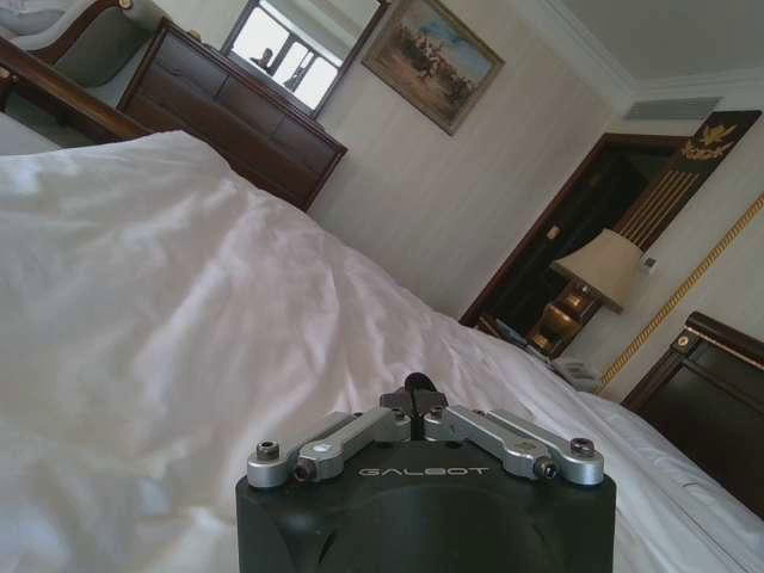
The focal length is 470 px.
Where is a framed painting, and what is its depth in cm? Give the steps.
Location: (425, 54)
Edges: (388, 22), (480, 96)
Apparent size = √((480 − 388)² + (96 − 22)²) = 118 px
Real size ≈ 78.5 cm
Distance = focal length × real size ÷ apparent size = 470 × 78.5 ÷ 118 = 312.7 cm
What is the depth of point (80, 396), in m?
0.314
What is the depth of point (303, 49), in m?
2.955
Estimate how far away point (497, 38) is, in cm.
317.1
